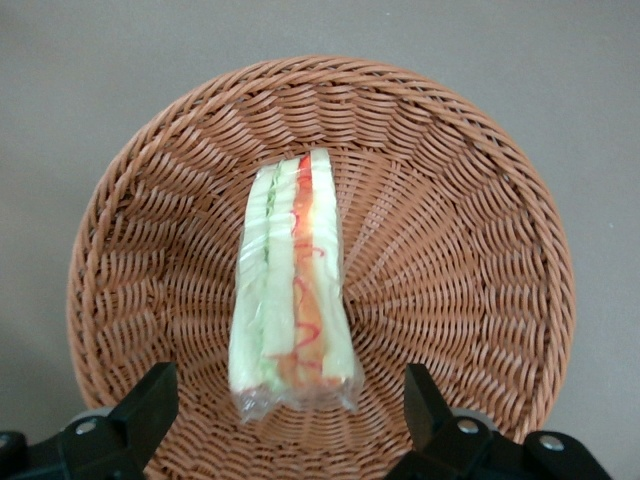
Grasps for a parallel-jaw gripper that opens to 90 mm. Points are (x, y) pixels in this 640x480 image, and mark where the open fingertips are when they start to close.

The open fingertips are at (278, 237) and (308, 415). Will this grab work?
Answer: No

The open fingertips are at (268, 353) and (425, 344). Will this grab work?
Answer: No

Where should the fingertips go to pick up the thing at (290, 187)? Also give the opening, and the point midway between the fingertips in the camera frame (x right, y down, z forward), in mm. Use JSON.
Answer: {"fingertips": [[218, 344], [363, 301]], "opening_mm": 69, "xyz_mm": [-15, 35, 177]}

